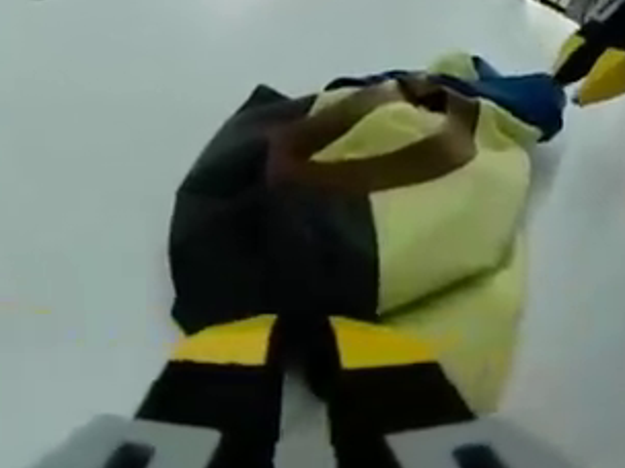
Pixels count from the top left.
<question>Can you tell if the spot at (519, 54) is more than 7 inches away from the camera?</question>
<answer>Yes.</answer>
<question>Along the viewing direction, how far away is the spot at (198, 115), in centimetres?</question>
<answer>24.9 centimetres.</answer>
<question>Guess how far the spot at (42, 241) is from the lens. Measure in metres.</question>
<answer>0.173 metres.</answer>
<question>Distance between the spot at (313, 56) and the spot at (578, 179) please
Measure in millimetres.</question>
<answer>234 millimetres.</answer>
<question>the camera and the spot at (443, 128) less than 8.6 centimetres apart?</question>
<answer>No.</answer>
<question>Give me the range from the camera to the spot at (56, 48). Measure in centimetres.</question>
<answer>26.8 centimetres.</answer>
